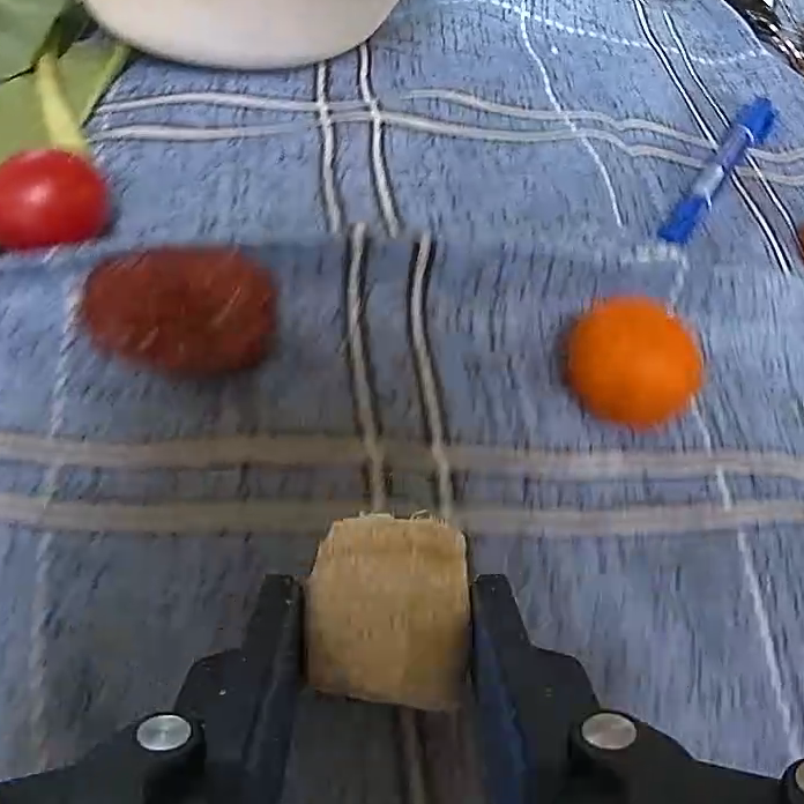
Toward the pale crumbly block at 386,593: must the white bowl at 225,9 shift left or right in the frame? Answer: Right
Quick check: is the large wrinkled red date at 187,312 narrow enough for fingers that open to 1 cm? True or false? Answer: False
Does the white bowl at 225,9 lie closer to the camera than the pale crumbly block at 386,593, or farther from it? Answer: Farther
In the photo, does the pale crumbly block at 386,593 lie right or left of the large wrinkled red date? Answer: Right
